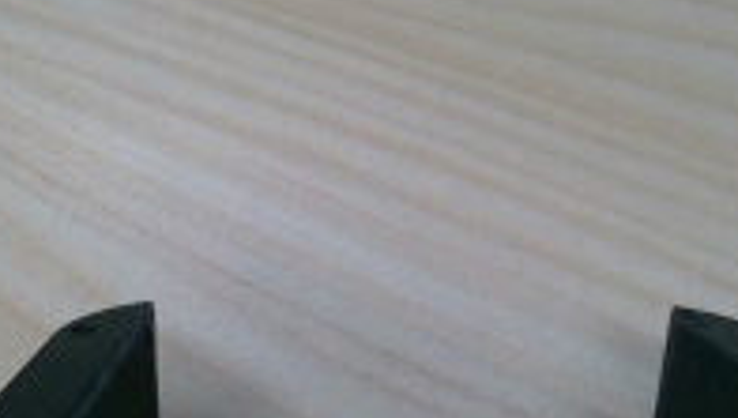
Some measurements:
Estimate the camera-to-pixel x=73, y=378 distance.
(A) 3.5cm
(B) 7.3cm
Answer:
B
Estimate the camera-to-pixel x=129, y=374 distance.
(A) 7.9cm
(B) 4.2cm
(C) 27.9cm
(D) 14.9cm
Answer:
A
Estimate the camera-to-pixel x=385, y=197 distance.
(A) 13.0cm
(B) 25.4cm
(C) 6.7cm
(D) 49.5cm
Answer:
A
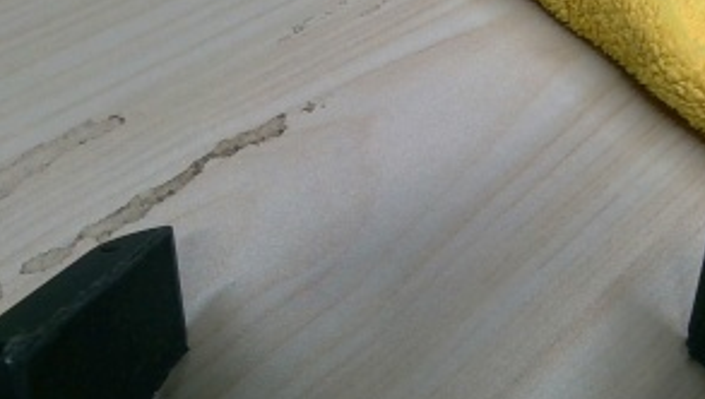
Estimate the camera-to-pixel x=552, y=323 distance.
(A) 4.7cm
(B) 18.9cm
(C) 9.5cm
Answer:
C
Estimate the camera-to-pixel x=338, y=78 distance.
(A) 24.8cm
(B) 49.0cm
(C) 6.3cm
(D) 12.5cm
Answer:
D
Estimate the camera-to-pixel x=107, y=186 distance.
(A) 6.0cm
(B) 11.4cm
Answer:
B
